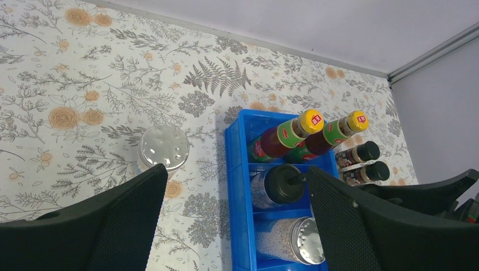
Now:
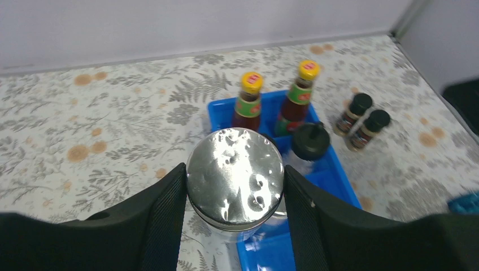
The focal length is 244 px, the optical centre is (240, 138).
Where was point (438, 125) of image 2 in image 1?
[403, 176]
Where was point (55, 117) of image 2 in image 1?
[34, 58]
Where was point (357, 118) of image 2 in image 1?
[359, 162]
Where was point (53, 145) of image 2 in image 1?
[30, 98]
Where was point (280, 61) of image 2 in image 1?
[299, 73]
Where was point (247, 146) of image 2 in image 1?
moved
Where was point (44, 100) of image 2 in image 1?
[19, 27]
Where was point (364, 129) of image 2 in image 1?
[363, 173]
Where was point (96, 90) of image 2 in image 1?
[95, 38]
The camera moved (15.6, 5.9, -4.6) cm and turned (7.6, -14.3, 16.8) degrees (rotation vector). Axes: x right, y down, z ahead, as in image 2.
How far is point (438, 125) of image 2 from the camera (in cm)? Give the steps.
Same point in image 1: (403, 176)
Lens distortion: small
Without the rotation = (403, 176) rotated by (-7.6, 14.3, -16.8) degrees = (527, 150)
Parallax in x = 527 − 438 = 89 px
Pixels from centre = 527 − 240 = 287 px
Depth = (focal length × move right − pixels from centre × move ahead) / parallax = (244 × 15.6 − 287 × (-4.6)) / 89 = (3806.4 − (-1320.2)) / 89 = 5126.6 / 89 = 57.6 cm
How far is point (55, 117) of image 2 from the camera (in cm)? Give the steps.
Same point in image 1: (34, 58)
Lens distortion: small
Without the rotation = (34, 58) rotated by (-7.6, 14.3, -16.8) degrees = (117, 145)
Parallax in x = 117 − 55 = 62 px
Pixels from centre = 117 − 240 = -123 px
Depth = (focal length × move right − pixels from centre × move ahead) / parallax = (244 × 15.6 − (-123) × (-4.6)) / 62 = (3806.4 − 565.8) / 62 = 3240.6 / 62 = 52.3 cm
